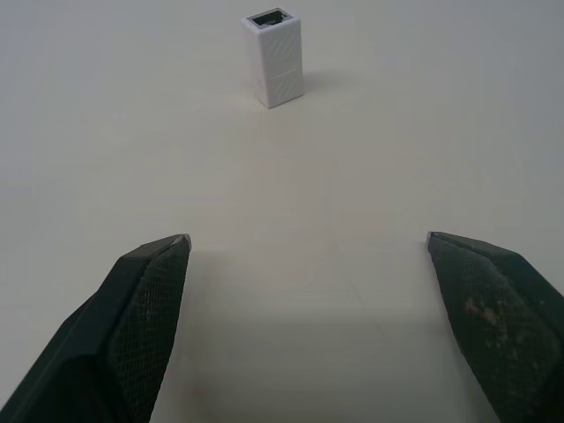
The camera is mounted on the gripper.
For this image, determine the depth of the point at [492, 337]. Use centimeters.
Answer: about 6.9 centimeters
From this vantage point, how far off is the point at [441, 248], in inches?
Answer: about 3.6 inches
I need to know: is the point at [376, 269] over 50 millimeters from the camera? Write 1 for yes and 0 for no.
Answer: 1
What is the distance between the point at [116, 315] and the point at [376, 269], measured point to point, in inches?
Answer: about 2.8 inches
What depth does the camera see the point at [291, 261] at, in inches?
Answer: about 4.1 inches
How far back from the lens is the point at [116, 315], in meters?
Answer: about 0.060 meters
